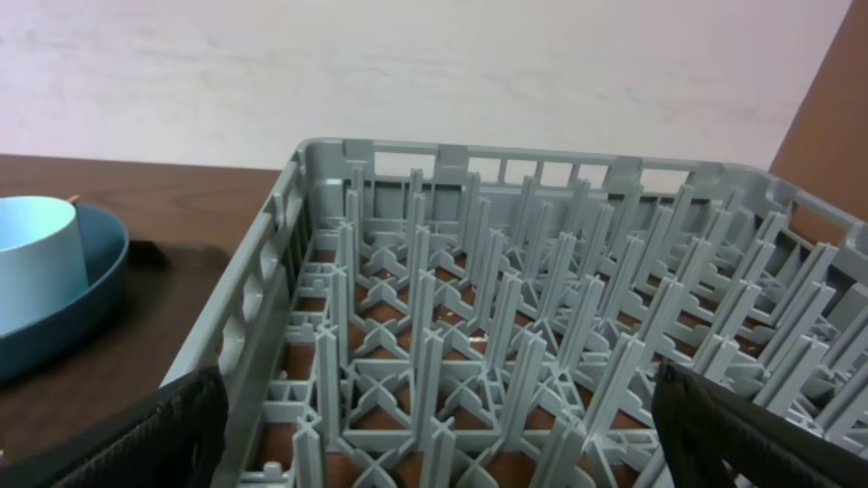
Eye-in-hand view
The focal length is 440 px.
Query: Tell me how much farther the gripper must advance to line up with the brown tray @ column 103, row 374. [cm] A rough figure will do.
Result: 15
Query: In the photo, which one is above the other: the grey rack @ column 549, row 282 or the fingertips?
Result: the grey rack @ column 549, row 282
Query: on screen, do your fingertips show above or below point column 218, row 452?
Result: above
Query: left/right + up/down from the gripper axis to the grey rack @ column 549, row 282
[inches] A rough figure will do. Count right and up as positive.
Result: [4, -4]
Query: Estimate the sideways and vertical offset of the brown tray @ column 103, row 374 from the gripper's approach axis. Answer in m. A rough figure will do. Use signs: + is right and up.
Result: [-0.21, -0.13]
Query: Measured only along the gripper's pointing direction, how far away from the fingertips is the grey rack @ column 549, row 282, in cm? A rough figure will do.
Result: 23
